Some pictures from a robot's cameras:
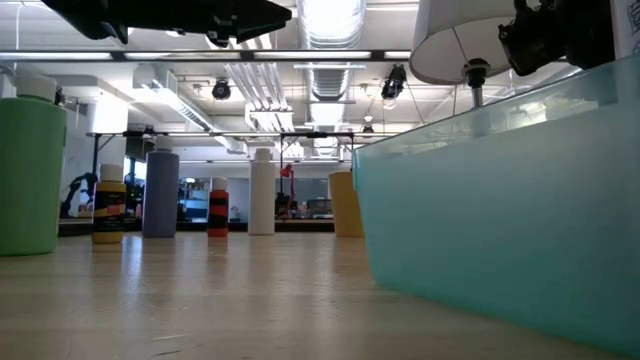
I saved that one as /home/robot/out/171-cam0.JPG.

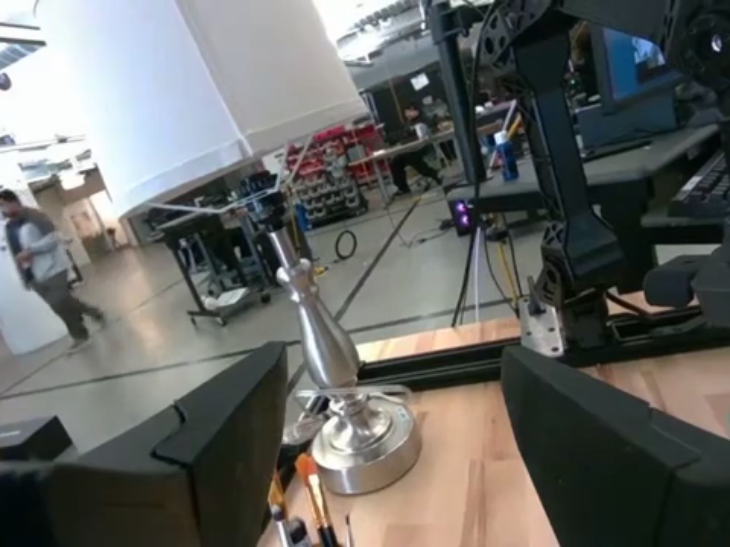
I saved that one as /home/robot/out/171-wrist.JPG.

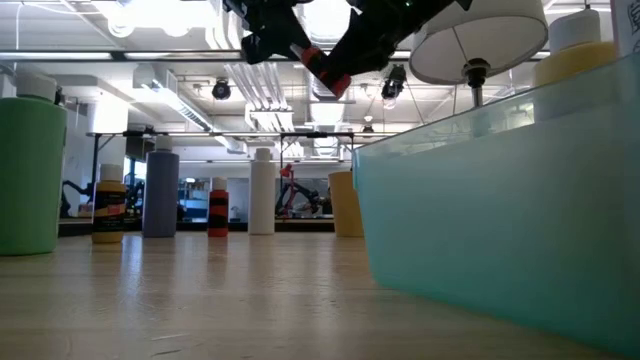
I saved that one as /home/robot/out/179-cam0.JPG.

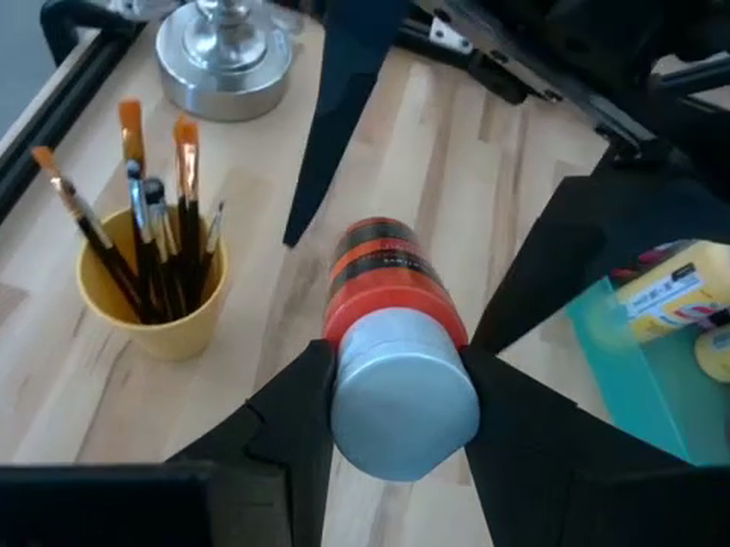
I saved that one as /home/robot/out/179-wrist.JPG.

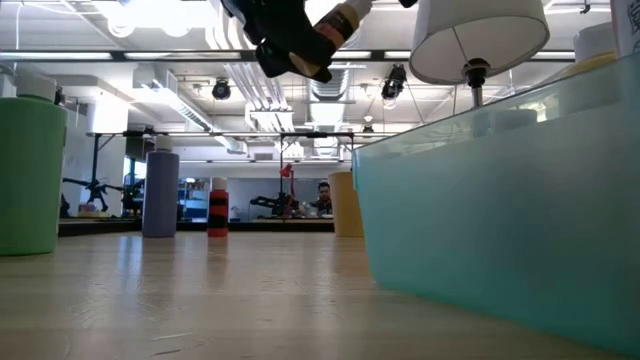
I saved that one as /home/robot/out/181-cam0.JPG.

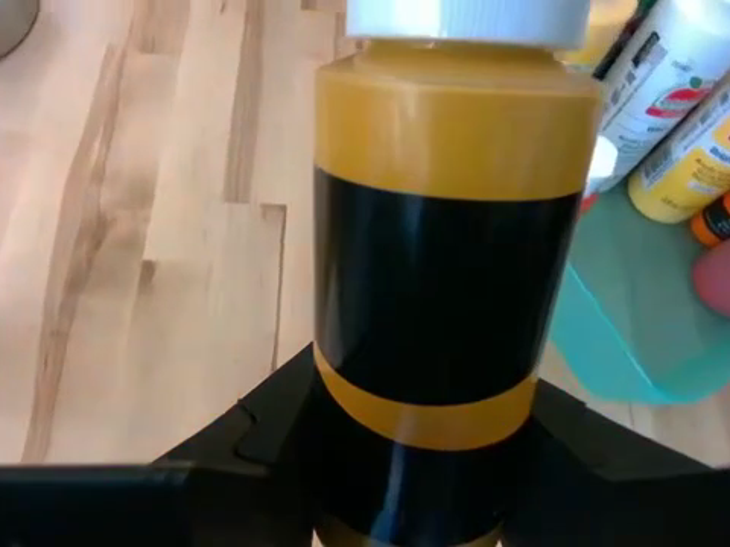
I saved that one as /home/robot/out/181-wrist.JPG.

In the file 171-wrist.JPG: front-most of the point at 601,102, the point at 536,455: The point at 536,455.
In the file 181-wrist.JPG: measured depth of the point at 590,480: 2.3 inches.
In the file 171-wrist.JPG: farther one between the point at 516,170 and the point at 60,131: The point at 60,131.
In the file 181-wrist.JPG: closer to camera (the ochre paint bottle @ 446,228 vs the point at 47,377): The ochre paint bottle @ 446,228.
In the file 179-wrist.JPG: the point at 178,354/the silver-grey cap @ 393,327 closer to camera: The silver-grey cap @ 393,327.
